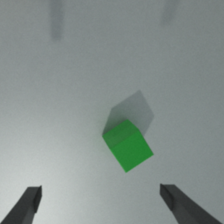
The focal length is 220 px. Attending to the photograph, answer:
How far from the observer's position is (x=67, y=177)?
0.206m

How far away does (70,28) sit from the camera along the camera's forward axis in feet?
0.560

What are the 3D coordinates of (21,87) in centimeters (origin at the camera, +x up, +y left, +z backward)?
(2.0, 7.3, -17.3)

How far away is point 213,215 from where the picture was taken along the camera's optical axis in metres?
0.267

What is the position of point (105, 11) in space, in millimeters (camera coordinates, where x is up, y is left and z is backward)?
(79, 5, -174)

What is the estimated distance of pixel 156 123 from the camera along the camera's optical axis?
21.4cm

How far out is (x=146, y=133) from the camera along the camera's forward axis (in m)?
0.215

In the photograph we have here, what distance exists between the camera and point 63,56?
6.89 inches

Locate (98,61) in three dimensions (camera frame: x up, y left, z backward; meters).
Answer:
(0.042, 0.011, -0.184)

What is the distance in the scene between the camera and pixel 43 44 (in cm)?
16.8

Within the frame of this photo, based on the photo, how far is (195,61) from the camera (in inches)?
8.15

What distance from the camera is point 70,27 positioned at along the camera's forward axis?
171 millimetres
